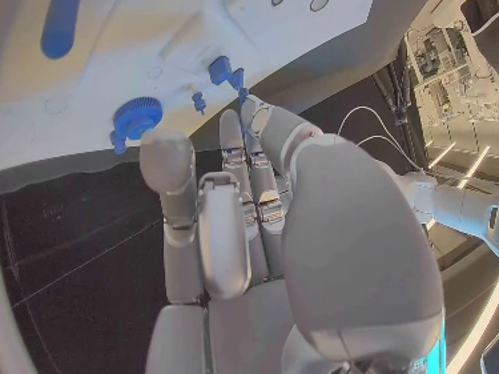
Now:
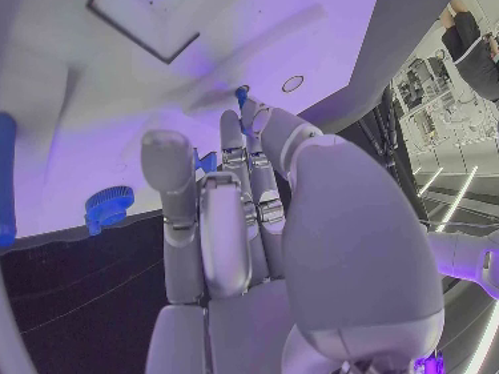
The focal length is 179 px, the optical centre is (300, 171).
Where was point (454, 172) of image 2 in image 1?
[466, 149]
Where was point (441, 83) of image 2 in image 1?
[458, 55]
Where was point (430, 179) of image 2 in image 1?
[441, 152]
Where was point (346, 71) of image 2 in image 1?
[365, 4]
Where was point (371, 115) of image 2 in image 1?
[386, 71]
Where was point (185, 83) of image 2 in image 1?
out of view
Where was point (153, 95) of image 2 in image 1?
out of view
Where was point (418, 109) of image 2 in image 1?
[433, 80]
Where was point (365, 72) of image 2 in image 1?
[382, 12]
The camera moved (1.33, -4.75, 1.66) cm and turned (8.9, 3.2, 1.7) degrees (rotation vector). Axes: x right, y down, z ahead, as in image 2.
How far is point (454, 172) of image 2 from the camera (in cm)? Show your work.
In image 1: (466, 149)
Lens distortion: too large to triangulate
Depth by eye ≈ 330.1 cm
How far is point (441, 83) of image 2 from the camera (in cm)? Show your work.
In image 1: (458, 55)
Lens distortion: too large to triangulate
Depth by eye ≈ 249.8 cm
